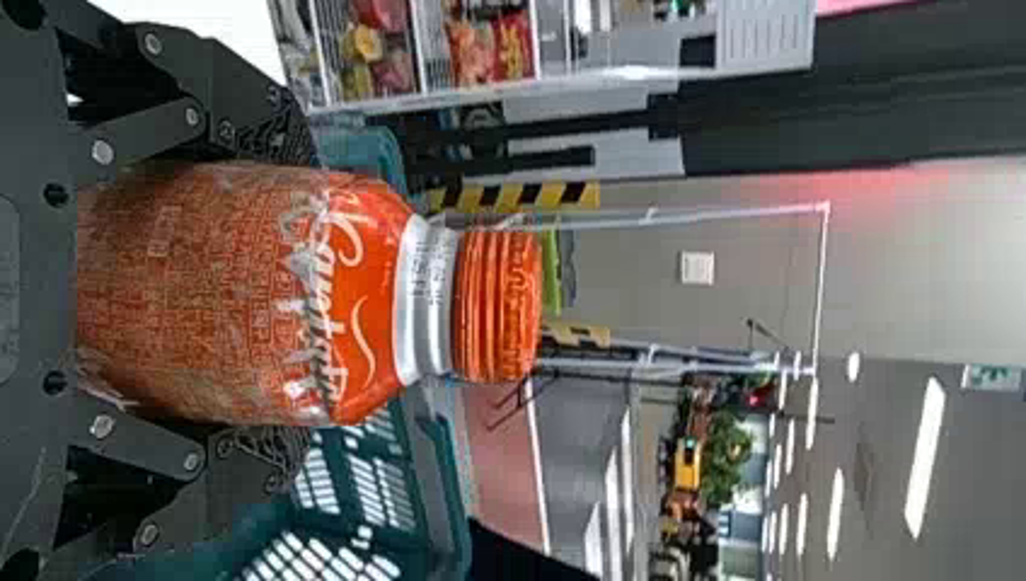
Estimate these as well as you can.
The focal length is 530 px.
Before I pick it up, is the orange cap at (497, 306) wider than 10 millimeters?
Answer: yes
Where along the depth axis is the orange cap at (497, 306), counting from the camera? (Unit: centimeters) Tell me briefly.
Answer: From where the picture was taken, the orange cap at (497, 306) is about 13.5 centimeters away.
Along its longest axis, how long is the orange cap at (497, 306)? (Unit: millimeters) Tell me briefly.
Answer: The object referred to as the orange cap at (497, 306) is roughly 40 millimeters long.
